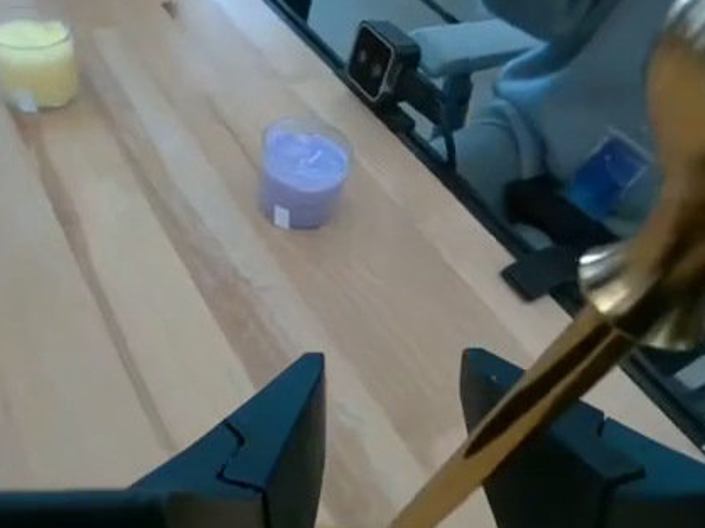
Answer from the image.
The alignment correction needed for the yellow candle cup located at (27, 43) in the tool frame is 7.6 inches left and 2.9 inches up.
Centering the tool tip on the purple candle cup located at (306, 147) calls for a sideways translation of 1.2 inches left.
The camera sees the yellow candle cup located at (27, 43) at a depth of 12.5 inches.
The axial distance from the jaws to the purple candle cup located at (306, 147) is 8.7 inches.
